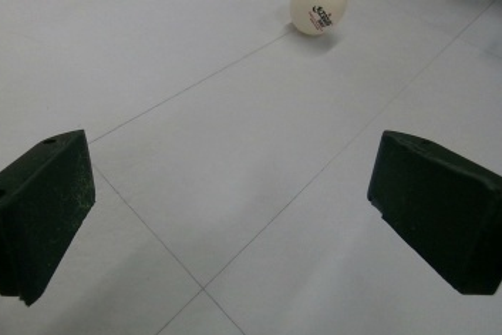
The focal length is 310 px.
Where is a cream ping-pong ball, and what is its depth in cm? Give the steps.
Pixel: (309, 22)
Endpoints: (292, 17), (340, 17)
Apparent size = 340 - 292 = 48 px
Physical size ~ 3.4 cm
Distance from the camera = focal length * physical size / apparent size = 310 * 3.4 / 48 = 22.0 cm
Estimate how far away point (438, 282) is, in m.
0.137
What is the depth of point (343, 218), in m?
0.150
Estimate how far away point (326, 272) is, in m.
0.134
